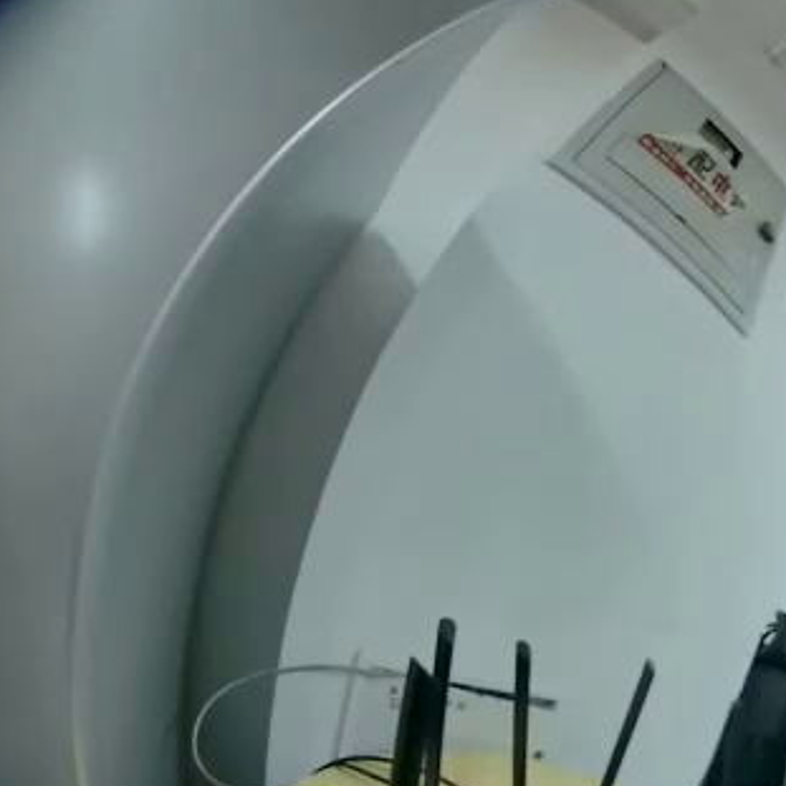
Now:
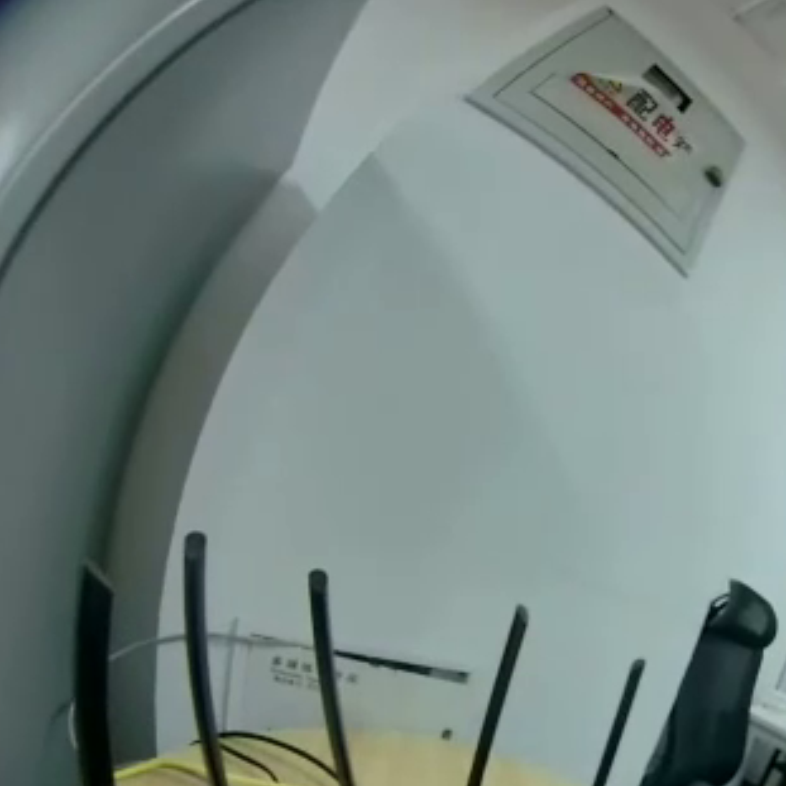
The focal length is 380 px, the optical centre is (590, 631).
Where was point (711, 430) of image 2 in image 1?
[766, 479]
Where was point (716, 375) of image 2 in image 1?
[771, 427]
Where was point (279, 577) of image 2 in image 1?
[400, 616]
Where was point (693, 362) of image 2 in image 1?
[752, 417]
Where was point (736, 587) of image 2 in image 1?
[782, 618]
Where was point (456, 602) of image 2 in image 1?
[550, 639]
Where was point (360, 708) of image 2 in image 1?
[467, 733]
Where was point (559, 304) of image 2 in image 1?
[641, 370]
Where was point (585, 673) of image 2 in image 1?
[652, 701]
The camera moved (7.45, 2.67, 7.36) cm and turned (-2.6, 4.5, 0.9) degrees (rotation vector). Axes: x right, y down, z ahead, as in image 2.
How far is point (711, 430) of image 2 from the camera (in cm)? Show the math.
Match in image 1: (766, 479)
Lens distortion: too large to triangulate
Estimated depth: about 66.5 cm
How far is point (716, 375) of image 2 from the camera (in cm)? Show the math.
Match in image 1: (771, 427)
Lens distortion: too large to triangulate
Estimated depth: about 63.0 cm
